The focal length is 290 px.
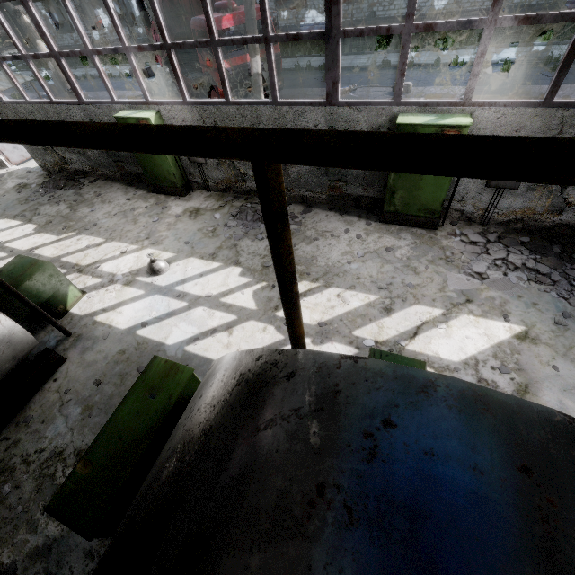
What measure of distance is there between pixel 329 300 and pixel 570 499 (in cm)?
528

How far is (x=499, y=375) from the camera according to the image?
4820 millimetres

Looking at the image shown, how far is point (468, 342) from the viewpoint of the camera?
17.2ft

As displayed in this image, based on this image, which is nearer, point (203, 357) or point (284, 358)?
point (284, 358)

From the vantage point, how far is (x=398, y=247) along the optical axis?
7023mm

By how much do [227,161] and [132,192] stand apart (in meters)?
4.19

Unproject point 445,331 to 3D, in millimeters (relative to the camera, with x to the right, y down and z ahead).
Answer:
(2991, 826, 5453)

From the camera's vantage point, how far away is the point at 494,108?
548 cm

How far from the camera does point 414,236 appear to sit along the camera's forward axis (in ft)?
23.6

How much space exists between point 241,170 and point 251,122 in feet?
4.91

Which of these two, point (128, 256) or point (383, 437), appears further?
point (128, 256)

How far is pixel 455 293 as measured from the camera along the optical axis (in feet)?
19.6

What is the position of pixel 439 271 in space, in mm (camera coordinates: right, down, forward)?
(3385, -349, 6391)

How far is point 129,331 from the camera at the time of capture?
6.32 m

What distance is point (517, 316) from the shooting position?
5.47 meters

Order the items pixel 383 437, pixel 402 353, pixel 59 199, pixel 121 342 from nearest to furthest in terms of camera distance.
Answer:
pixel 383 437, pixel 402 353, pixel 121 342, pixel 59 199

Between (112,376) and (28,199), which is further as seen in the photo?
(28,199)

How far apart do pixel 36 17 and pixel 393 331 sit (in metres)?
11.8

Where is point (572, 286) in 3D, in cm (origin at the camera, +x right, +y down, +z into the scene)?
(571, -3, 575)

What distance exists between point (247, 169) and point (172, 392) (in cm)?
740

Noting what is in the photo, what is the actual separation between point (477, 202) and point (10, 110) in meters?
15.6

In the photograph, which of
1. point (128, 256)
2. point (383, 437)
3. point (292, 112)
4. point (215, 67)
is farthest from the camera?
point (215, 67)

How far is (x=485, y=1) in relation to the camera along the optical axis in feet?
64.8
